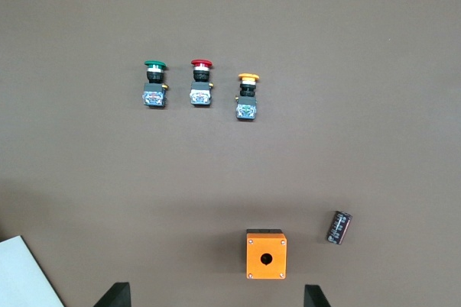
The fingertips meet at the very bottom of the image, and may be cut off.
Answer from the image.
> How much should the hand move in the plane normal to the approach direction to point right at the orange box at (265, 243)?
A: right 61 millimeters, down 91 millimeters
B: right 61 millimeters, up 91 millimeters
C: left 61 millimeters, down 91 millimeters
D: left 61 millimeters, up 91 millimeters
A
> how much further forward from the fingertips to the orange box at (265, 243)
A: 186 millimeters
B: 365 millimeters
B
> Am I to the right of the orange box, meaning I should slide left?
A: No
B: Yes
A
